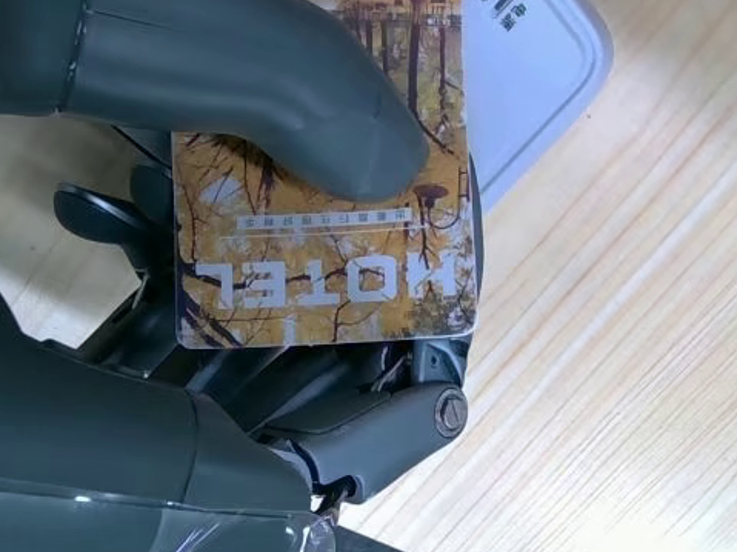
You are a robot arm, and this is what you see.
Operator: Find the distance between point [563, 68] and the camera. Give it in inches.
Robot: approx. 7.1 inches
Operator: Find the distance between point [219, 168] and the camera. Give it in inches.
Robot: approx. 4.9 inches
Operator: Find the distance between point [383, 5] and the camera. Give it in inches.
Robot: approx. 4.9 inches
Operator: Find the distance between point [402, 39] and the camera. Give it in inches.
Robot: approx. 4.9 inches
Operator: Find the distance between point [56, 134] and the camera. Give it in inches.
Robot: approx. 7.0 inches
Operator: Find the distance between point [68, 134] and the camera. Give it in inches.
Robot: approx. 7.0 inches
